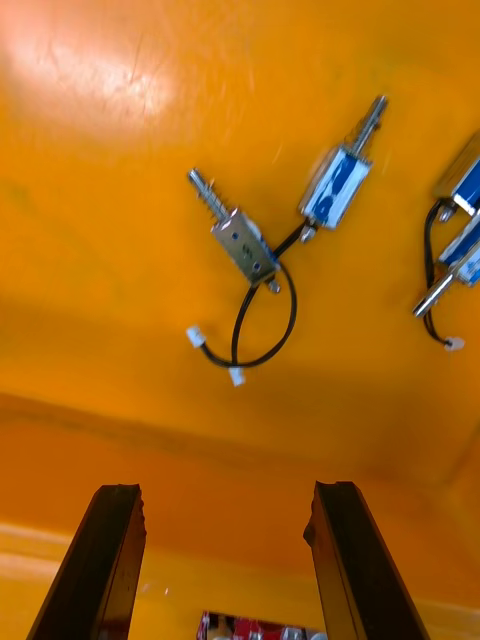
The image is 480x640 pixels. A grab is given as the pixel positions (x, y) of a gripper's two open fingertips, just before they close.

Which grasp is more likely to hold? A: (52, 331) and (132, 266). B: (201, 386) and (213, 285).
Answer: B

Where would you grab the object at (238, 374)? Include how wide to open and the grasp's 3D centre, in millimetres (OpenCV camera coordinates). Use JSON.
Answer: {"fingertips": [[198, 367], [243, 332]], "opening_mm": 28, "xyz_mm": [-5, 19, 185]}

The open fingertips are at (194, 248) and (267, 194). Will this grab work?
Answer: Yes

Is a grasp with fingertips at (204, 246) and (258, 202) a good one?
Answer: Yes

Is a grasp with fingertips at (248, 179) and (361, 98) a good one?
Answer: No

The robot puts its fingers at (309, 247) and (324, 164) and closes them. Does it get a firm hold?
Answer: No

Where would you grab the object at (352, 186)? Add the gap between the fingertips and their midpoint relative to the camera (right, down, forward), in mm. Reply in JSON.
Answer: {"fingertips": [[289, 162], [367, 209]], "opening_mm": 38, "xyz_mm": [40, -51, 160]}

